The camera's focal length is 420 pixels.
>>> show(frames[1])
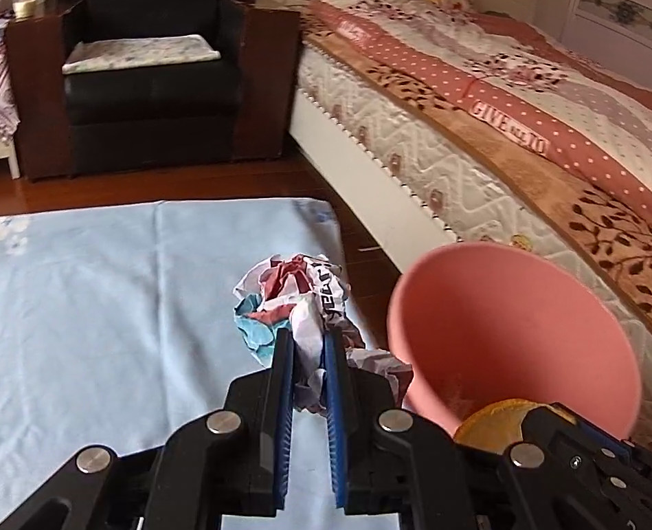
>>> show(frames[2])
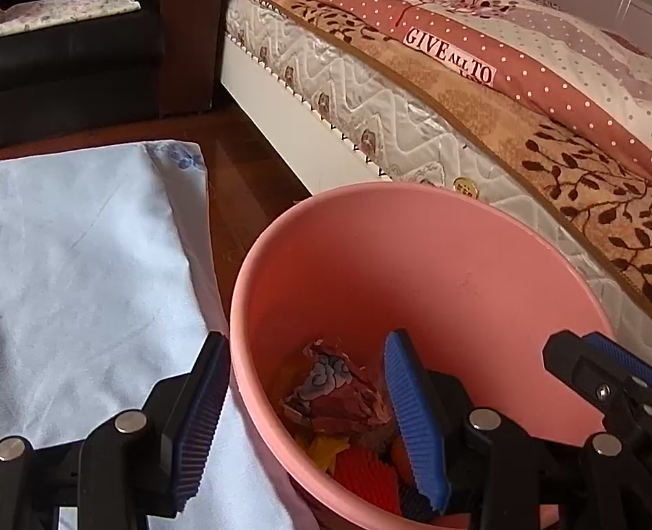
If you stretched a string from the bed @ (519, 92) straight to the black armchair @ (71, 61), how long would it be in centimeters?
Around 109.0 centimetres.
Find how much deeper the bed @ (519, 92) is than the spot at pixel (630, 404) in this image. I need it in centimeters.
Around 40.3 centimetres.
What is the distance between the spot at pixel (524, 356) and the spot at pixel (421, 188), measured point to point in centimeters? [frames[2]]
Around 14.7 centimetres.
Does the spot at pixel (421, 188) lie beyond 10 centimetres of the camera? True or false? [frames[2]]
True.
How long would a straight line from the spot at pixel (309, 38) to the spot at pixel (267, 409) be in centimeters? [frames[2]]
Around 82.4 centimetres.
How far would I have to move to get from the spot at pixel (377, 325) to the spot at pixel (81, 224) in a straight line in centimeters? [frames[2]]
Around 24.2 centimetres.
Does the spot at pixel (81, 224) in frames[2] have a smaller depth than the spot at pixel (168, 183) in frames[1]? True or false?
True.
